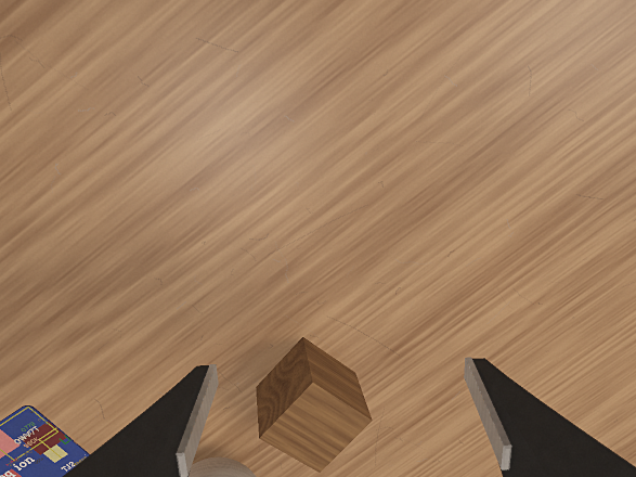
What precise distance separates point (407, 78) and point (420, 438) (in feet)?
0.539

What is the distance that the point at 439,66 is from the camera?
0.186 metres

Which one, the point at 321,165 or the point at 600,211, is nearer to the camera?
the point at 321,165

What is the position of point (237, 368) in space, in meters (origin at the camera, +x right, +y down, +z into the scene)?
(-0.033, 0.054, 0.219)

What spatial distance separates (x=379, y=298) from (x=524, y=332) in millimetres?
71

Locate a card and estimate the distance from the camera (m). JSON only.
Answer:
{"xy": [24, 455], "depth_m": 0.219}

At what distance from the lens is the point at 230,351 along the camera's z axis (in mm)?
216

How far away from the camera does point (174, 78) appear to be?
0.175 meters

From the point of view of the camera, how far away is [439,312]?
22.4cm

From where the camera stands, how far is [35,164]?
178 millimetres

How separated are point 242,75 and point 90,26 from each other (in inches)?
1.90

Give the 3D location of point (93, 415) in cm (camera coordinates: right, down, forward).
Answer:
(-9.2, 7.3, 21.8)

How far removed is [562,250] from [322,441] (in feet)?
0.415

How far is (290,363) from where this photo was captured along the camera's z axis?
21.2 centimetres

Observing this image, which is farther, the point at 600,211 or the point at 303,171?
the point at 600,211

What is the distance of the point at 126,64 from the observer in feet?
0.561

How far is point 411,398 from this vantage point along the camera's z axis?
0.239 metres

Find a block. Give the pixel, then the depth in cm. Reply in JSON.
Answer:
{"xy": [310, 405], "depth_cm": 19.4}
